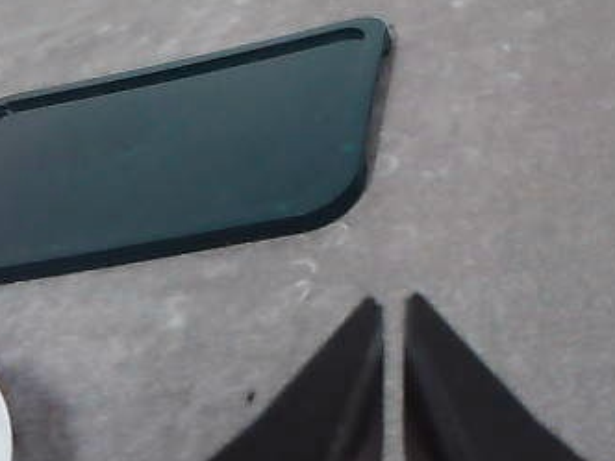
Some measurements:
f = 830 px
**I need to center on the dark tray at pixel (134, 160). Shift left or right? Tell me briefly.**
To reach the dark tray at pixel (134, 160), the hand has to go left.

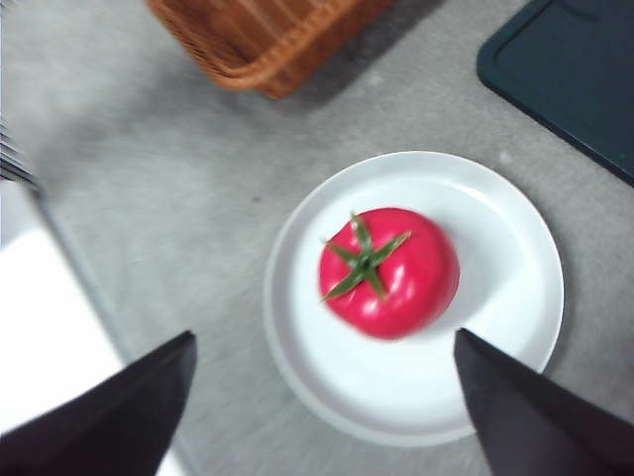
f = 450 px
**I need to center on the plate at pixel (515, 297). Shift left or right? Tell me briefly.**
To reach the plate at pixel (515, 297), the hand has to go right.

